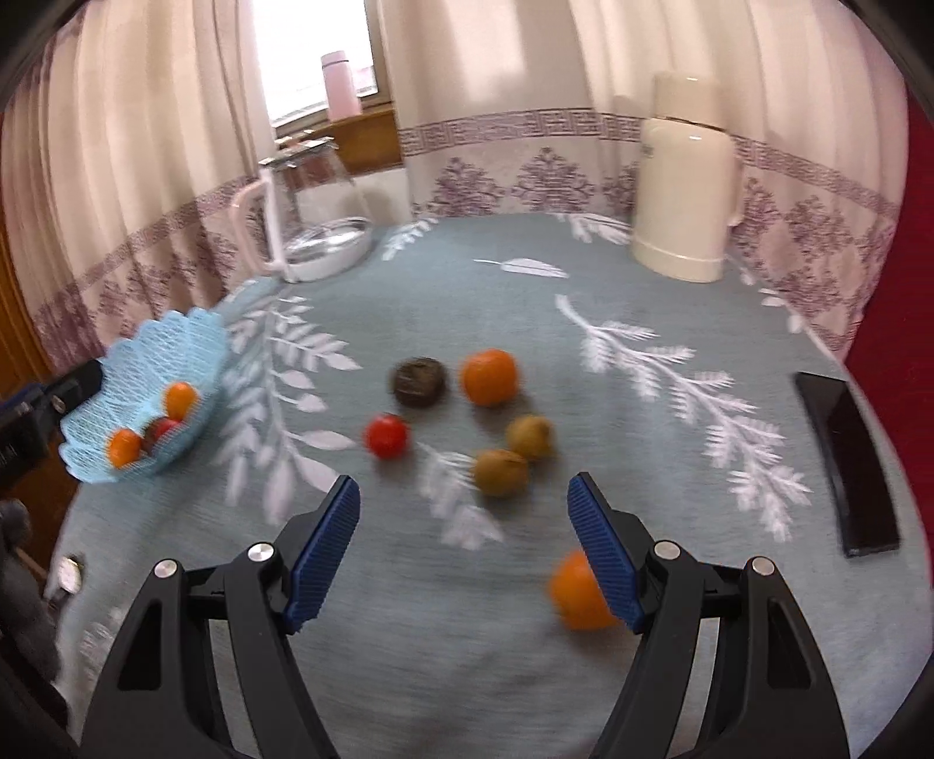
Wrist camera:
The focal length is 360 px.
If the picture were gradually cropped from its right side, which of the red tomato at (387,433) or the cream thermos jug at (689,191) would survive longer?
the red tomato
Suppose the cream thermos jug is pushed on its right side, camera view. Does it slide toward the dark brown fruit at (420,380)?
yes
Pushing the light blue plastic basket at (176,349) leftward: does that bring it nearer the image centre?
no
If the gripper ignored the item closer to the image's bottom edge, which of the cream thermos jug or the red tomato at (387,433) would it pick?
the cream thermos jug
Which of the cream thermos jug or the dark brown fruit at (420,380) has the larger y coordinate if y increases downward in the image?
the dark brown fruit
